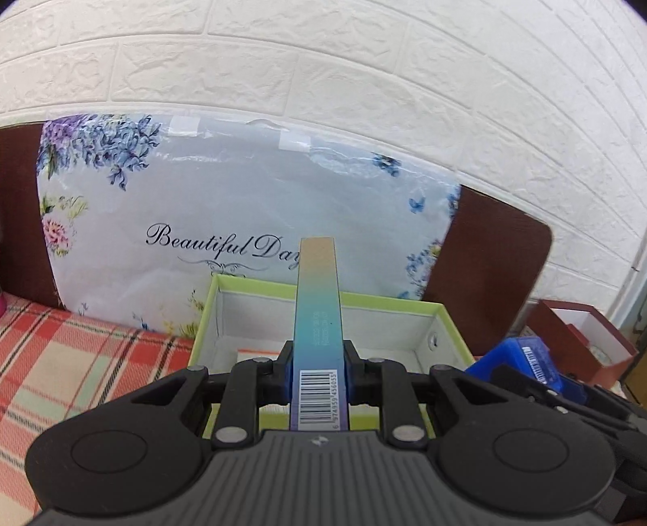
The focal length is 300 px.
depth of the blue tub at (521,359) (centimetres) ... 15.8
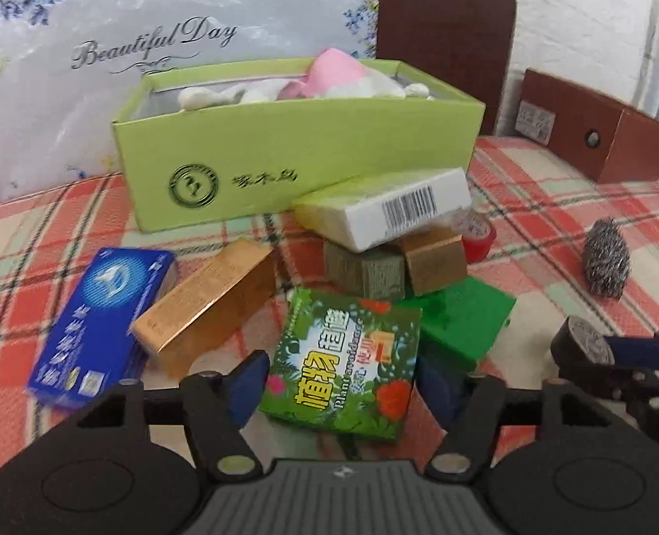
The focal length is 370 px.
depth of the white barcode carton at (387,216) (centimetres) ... 15.9
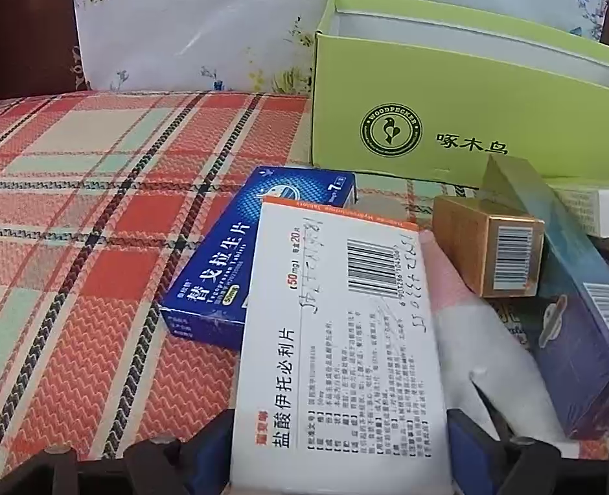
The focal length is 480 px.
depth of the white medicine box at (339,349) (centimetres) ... 14.4
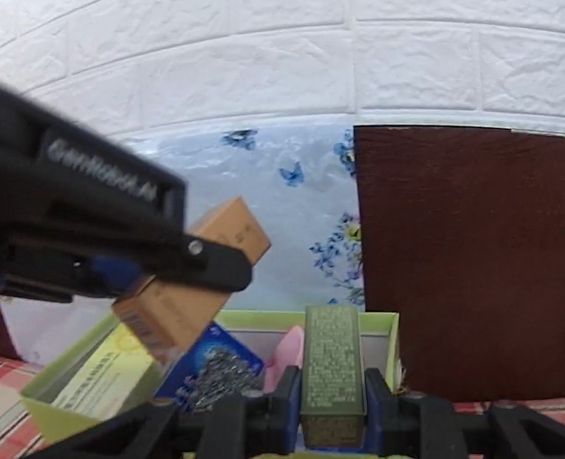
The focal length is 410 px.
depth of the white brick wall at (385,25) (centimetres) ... 30.7
